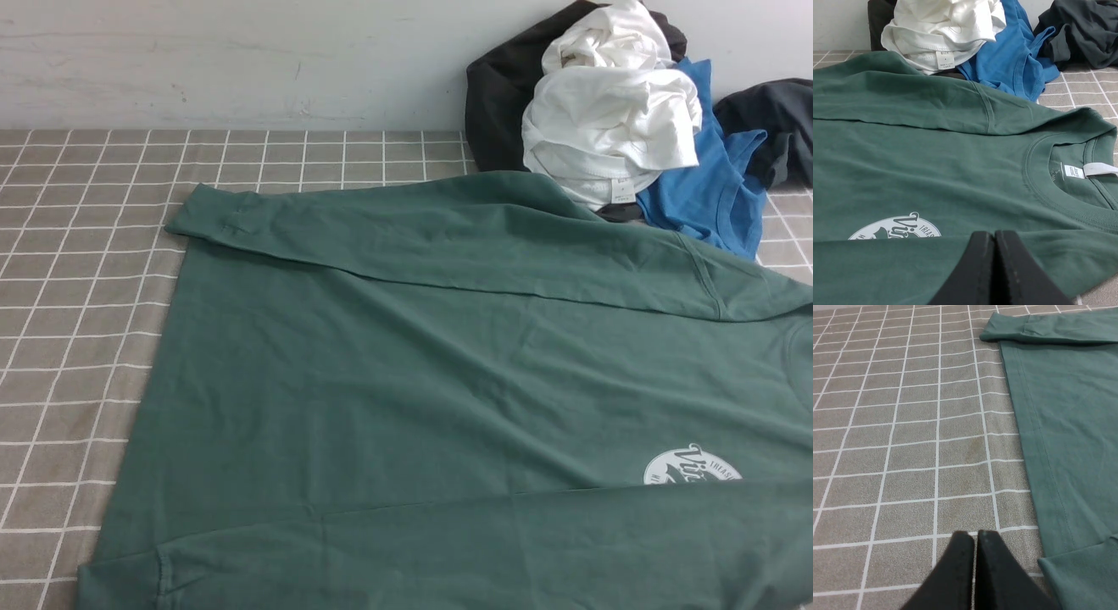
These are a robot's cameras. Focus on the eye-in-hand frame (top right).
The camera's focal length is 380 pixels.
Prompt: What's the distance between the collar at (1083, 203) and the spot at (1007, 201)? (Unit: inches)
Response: 2.7 in

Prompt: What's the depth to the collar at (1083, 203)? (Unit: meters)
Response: 0.342 m

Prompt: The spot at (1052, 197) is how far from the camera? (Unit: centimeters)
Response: 36.0 cm

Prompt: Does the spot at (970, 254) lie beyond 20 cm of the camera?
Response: No

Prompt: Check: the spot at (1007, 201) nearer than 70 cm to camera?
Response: Yes

